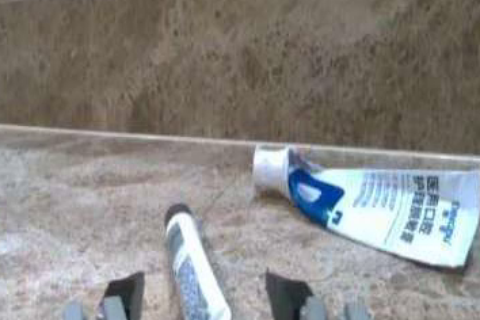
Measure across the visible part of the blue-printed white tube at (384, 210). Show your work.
Real span ≈ 11.8 cm
Edge pixels: (285, 199), (479, 221)
Apparent span = √((479 − 285)² + (221 − 199)²) = 195 px
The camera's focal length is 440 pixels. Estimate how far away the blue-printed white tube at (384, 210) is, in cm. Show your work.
Depth = focal length × real span ÷ apparent span = 440 × 11.8 ÷ 195 = 26.6 cm
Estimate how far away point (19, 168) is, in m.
0.46
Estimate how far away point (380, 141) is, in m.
0.38
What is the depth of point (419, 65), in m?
0.35
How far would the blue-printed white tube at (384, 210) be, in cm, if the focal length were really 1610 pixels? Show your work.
Depth = focal length × real span ÷ apparent span = 1610 × 11.8 ÷ 195 = 97.4 cm
